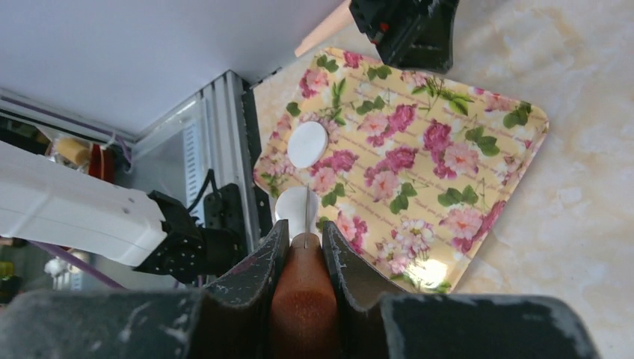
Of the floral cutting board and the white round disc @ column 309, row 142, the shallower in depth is the floral cutting board.
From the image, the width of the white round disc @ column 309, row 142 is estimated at 0.064 metres.
